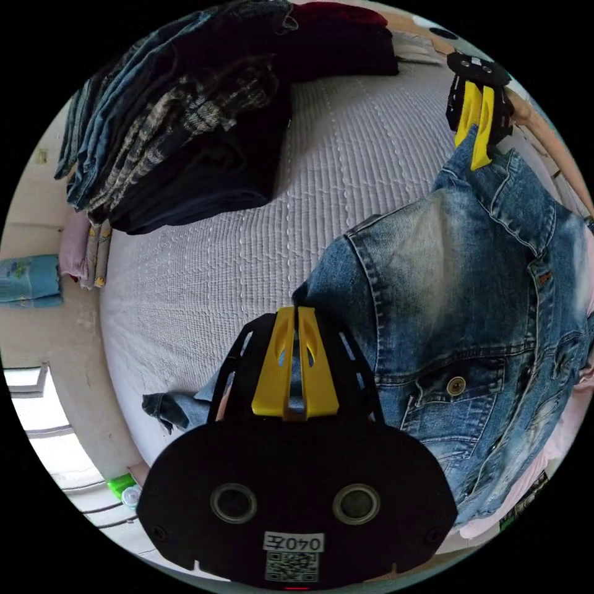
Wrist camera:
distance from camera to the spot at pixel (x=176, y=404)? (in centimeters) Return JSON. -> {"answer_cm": 28.4}
